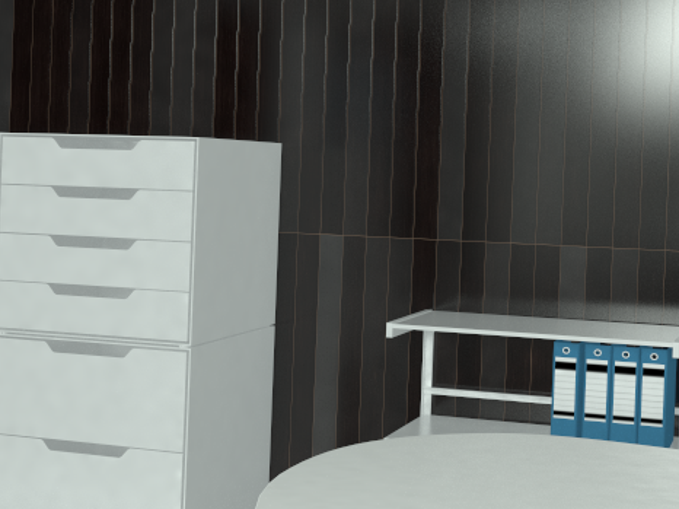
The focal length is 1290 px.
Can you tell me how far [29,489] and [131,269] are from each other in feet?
2.38

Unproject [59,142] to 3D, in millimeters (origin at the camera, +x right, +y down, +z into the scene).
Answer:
(-869, -350, 4049)

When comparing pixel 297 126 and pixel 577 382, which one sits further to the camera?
pixel 297 126

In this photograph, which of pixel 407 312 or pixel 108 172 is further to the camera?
pixel 407 312

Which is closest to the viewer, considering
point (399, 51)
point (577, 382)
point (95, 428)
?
point (577, 382)

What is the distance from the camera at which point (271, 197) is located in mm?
4069

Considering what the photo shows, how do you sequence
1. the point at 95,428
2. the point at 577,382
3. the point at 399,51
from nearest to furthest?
the point at 577,382 → the point at 95,428 → the point at 399,51

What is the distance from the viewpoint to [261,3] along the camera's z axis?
4134mm

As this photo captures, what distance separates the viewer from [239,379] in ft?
12.9

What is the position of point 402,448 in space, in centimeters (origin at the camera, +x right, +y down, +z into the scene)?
(8, 25, 167)

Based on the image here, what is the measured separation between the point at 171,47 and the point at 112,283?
37.4 inches

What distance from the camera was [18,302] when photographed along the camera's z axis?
379 centimetres

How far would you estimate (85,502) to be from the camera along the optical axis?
12.4ft

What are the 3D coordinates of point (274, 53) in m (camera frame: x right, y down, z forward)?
(-0.21, -0.64, 4.12)

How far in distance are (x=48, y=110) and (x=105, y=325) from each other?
1046 mm

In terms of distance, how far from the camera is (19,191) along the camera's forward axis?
3.77 metres

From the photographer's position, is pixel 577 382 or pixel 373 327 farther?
pixel 373 327

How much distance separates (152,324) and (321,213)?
72 centimetres

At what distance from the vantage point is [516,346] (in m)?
3.90

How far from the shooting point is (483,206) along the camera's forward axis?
391 cm

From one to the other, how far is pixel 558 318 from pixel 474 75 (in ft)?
2.55

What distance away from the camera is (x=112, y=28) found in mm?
4319

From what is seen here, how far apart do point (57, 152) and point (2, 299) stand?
18.2 inches
